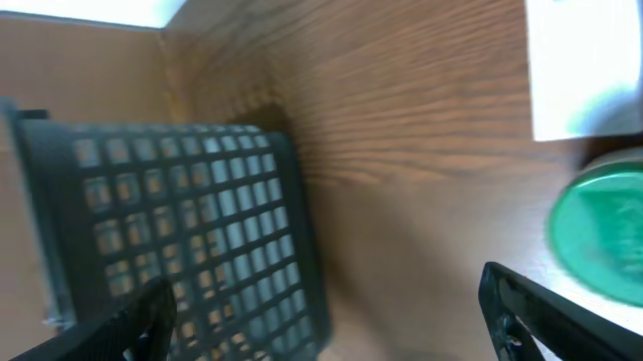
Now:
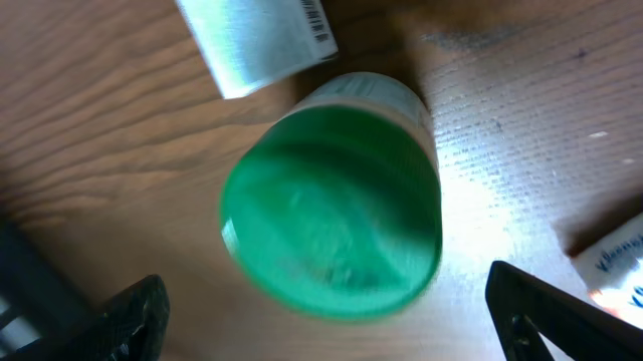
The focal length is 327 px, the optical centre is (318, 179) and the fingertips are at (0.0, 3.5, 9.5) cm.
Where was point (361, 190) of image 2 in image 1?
out of view
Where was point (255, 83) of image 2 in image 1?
[574, 135]
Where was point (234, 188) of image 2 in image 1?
[573, 191]
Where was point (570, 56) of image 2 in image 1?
out of view
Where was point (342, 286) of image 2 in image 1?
[628, 275]
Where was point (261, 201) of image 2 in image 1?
[594, 204]
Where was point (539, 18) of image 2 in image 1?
out of view
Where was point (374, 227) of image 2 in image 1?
out of view
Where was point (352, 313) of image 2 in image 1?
[627, 299]
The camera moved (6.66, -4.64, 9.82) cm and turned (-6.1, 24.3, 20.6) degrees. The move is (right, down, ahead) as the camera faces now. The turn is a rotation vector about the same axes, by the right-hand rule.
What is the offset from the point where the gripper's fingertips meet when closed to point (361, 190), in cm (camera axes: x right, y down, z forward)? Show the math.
In image 1: out of view, so can't triangulate
Depth: about 8.2 cm
Right of the camera = (x - centre x) * depth / focal length = (361 - 318) * 8.2 / 327 = 1.1 cm
Down from the camera = (y - centre y) * depth / focal length = (190 - 179) * 8.2 / 327 = 0.3 cm
Offset = (right, down, depth) - fingertips = (1.1, 0.3, 8.2) - (0.0, 3.5, 9.5) = (1.1, -3.2, -1.3) cm
Is that point where the fingertips would close? no
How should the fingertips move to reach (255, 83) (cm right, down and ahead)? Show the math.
In image 1: (574, 135)
Lens distortion: small
With the camera's turn undone = (574, 135) rotated by (6.1, -24.3, -20.6) degrees = (374, 59)
Disparity in x = 374 - 255 = 119 px
Pixels from centre = 374 - 318 = 56 px
Depth = (focal length * move right - pixels from centre * move ahead) / disparity = (327 * 6.66 - 56 * 9.82) / 119 = (2177.82 - 549.92) / 119 = 1627.9 / 119 = 13.7 cm
Right of the camera = (x - centre x) * depth / focal length = (255 - 318) * 13.7 / 327 = -2.6 cm
Down from the camera = (y - centre y) * depth / focal length = (83 - 179) * 13.7 / 327 = -4.0 cm
Offset = (right, down, depth) - fingertips = (-2.6, -4.0, 13.7) - (0.0, 3.5, 9.5) = (-2.6, -7.5, 4.2) cm
Is that point where the fingertips would close? no
